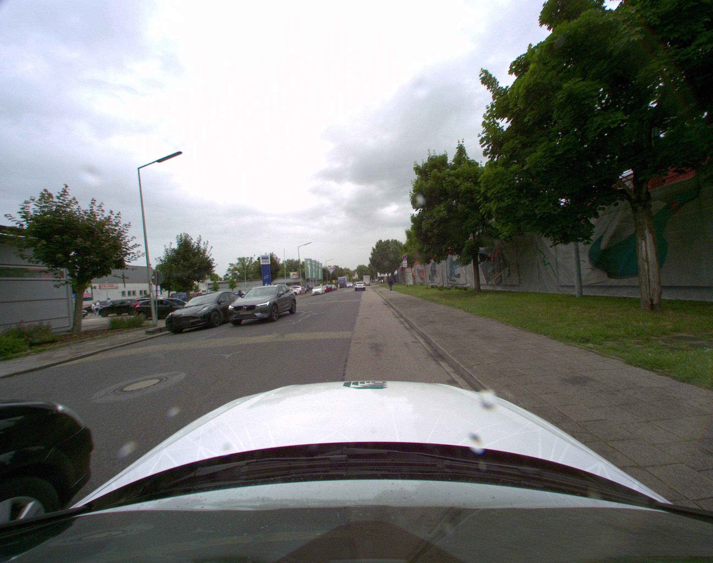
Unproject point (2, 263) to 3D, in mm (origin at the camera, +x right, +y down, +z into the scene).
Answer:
(-16393, -744, 12164)

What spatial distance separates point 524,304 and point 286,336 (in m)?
8.30

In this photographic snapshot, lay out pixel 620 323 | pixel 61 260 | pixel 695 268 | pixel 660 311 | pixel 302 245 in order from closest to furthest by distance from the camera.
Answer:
pixel 620 323
pixel 660 311
pixel 695 268
pixel 61 260
pixel 302 245

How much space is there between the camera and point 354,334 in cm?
765

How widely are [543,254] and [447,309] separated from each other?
661 centimetres

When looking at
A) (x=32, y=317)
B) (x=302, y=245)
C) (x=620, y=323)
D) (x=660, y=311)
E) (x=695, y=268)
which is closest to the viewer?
(x=620, y=323)

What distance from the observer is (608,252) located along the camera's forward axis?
31.8 feet

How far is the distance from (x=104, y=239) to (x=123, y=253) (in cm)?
89

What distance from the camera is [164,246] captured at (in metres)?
21.5

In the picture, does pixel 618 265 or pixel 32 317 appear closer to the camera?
pixel 618 265

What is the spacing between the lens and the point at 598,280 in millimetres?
10228

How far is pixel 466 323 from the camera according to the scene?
7.64 meters

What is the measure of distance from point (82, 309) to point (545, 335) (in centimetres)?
1818

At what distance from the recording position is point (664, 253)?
788 cm

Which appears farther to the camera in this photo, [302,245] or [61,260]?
[302,245]

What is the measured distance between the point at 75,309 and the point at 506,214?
59.8ft

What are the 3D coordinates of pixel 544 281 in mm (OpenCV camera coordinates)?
(9152, 102, 13312)

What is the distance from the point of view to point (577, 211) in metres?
7.38

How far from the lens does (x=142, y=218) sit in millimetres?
13887

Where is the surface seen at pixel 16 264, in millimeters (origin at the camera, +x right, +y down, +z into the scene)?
(-16381, -747, 12653)

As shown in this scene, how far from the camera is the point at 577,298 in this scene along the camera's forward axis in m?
9.94

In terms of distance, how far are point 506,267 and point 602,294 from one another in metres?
6.64
